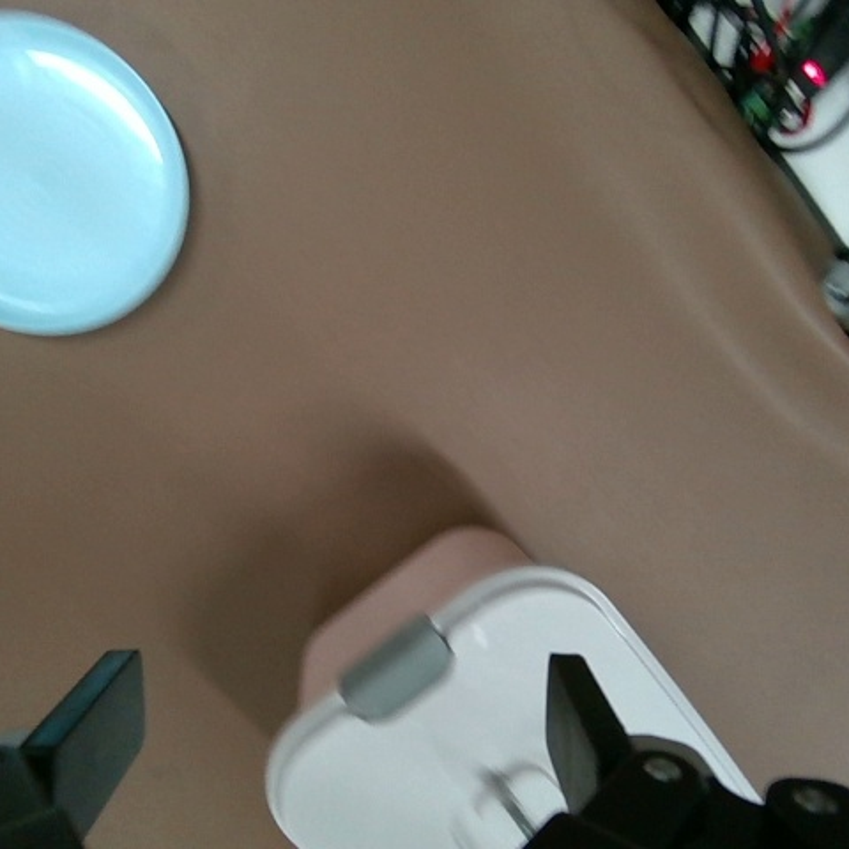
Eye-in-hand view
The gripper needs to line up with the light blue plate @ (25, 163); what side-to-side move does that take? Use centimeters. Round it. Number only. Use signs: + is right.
-22
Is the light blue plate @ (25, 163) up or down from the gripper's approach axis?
up
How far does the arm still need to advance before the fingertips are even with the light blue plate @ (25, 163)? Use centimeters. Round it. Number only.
29
